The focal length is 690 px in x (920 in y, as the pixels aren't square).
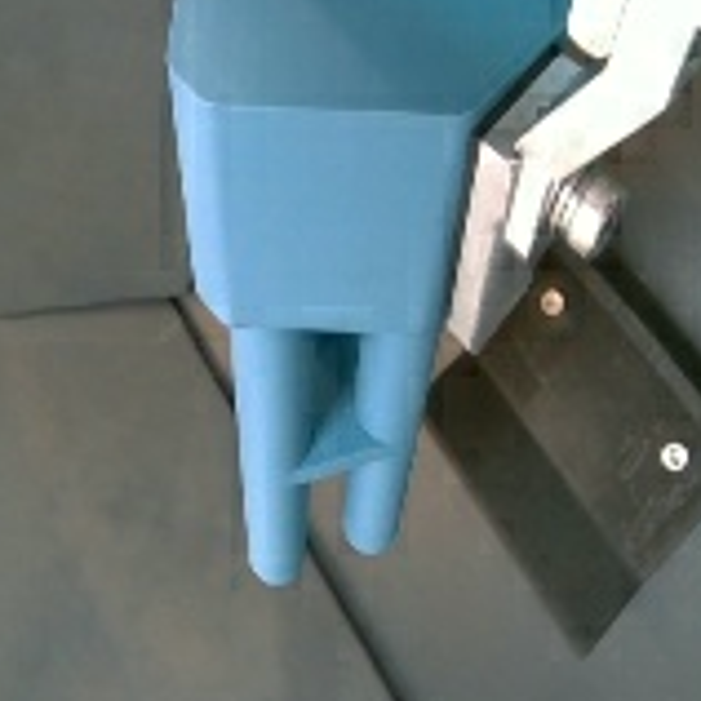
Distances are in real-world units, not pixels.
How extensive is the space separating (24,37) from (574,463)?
369 mm

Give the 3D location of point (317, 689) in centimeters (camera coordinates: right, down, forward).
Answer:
(-2.0, 15.0, 41.6)

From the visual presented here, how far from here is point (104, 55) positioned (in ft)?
1.371

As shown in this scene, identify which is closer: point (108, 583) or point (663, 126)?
point (663, 126)

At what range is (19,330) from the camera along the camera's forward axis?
0.496 meters

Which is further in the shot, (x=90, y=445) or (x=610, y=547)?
(x=90, y=445)

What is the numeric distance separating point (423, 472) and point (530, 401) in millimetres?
75

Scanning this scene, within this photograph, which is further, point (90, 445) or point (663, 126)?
point (90, 445)

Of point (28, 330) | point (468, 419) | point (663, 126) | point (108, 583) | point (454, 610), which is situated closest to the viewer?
point (663, 126)

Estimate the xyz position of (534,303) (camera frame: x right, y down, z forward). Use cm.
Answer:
(9.2, -1.8, 35.2)

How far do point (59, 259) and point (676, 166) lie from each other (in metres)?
0.390

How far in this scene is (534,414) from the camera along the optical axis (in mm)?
357

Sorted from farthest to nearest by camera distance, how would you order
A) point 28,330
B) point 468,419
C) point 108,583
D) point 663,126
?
point 28,330 → point 108,583 → point 468,419 → point 663,126

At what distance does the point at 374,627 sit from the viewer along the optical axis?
429 millimetres

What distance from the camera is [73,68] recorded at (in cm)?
42.1

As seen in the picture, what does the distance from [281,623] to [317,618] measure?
2.2 cm

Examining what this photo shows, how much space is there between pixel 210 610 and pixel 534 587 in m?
0.202

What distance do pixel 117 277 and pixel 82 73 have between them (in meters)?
0.112

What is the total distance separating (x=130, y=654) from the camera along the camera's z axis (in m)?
0.421

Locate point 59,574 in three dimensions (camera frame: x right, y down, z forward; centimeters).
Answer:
(-18.4, 10.6, 43.6)

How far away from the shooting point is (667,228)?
0.323 metres

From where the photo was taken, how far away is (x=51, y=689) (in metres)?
0.414

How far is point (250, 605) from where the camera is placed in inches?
16.99
